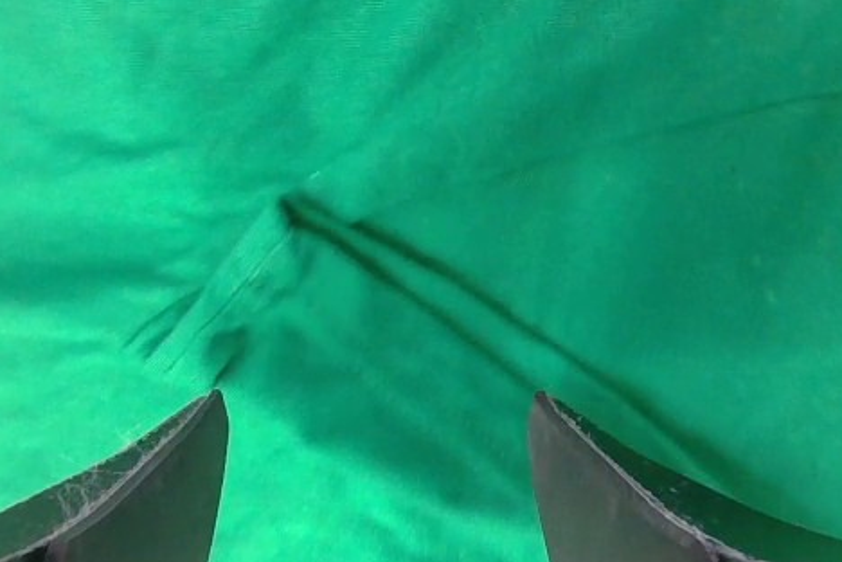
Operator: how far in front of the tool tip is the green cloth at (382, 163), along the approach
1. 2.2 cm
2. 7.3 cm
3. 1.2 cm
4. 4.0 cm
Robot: 4
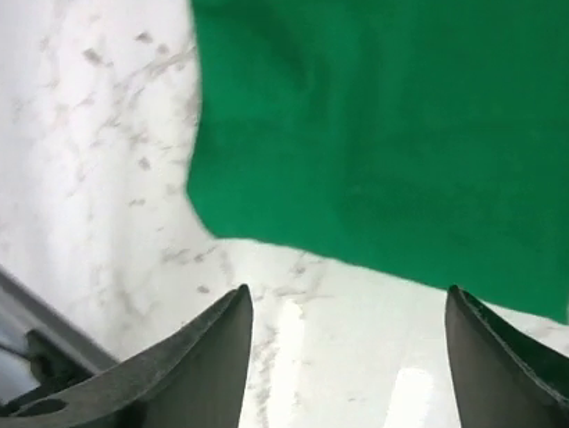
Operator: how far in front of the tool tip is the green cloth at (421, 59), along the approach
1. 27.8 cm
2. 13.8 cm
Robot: 2
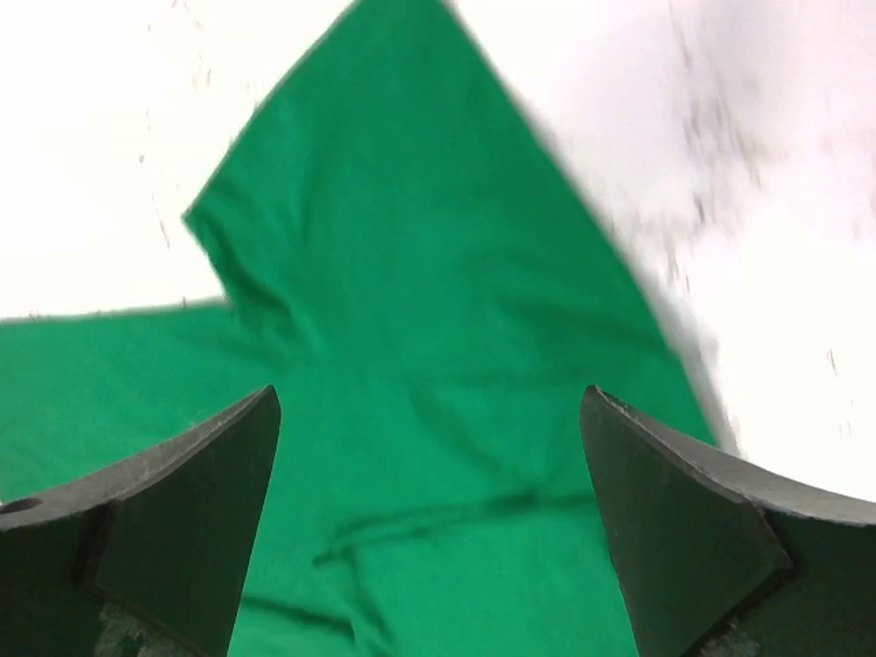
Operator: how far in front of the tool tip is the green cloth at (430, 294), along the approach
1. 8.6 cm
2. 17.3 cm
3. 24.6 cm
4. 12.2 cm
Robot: 1
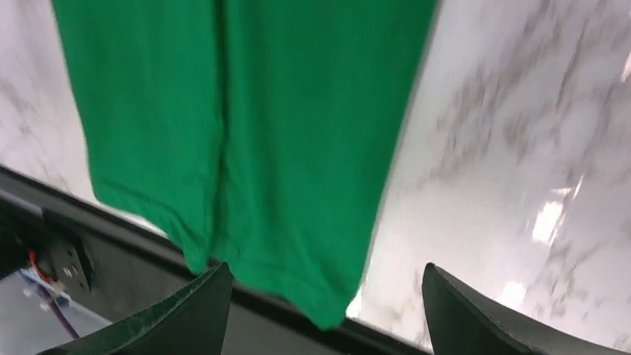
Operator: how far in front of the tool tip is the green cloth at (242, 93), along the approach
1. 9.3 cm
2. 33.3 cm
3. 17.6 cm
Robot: 1
